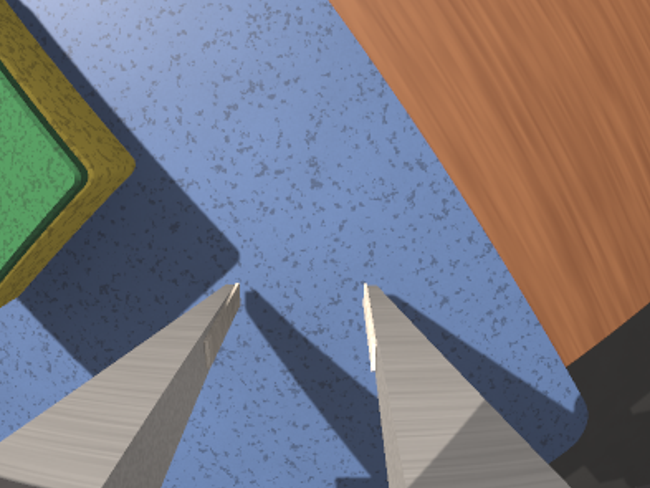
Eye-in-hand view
Operator: Could you estimate how far point [328, 202] is from the camera? Tell me briefly.
Robot: That's 0.143m.
Operator: Range to point [531, 179]? Tell me briefly.
Robot: The camera is 0.144m from point [531, 179].
Operator: the depth at point [326, 295]? Tell me briefly.
Robot: Close to 0.149m.
Operator: If you stretched a string from point [328, 202] straight to point [521, 71], how long would it be? Tell me briefly.
Robot: Looks like 0.068m.
Operator: Give me the direct distance from point [531, 179] to point [326, 295]. Tell me briefly.
Robot: The distance is about 0.069m.
Operator: Straight-line distance, point [293, 119] to point [594, 227]? Tell me briefly.
Robot: Roughly 0.098m in a straight line.
Operator: What depth does the camera see point [521, 71] at? Tell me briefly.
Robot: Around 0.137m.
